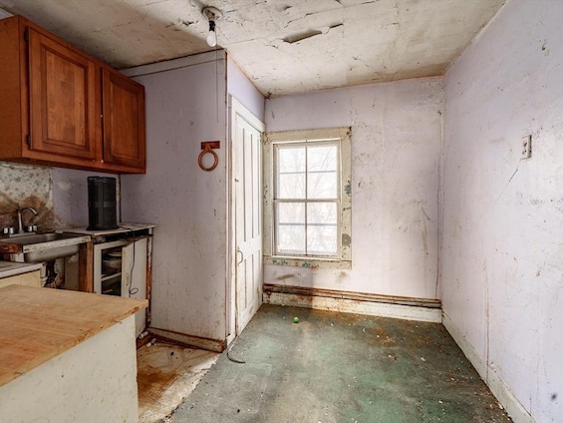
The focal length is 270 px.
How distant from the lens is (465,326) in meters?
2.24

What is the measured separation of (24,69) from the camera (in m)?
1.55

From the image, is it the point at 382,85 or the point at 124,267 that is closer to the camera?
the point at 124,267

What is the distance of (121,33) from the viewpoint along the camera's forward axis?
77.2 inches

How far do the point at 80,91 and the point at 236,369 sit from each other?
2353 mm

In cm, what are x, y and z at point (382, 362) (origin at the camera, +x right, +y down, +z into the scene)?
(79, 119, 212)

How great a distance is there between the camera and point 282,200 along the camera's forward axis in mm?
3221

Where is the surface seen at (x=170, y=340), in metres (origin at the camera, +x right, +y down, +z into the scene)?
(-1.00, 1.17, 2.38)

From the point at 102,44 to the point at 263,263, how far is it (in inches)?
102

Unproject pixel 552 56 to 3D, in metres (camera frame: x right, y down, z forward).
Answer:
(1.33, -0.76, 1.36)

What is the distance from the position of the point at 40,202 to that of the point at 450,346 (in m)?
3.57

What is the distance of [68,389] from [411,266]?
2917 millimetres

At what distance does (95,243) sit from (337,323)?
2.30 metres

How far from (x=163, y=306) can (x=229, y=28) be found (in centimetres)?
237

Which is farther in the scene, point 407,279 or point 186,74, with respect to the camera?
point 407,279

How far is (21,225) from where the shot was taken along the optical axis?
6.00 feet

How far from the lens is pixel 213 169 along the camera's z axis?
88.5 inches

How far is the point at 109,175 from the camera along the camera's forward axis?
250 cm

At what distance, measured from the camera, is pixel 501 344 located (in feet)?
5.69

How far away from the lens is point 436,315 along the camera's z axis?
2.80 m

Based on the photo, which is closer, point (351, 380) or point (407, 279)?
point (351, 380)

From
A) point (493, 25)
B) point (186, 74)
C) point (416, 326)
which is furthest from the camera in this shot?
point (416, 326)

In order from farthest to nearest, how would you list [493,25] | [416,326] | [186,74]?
[416,326]
[186,74]
[493,25]
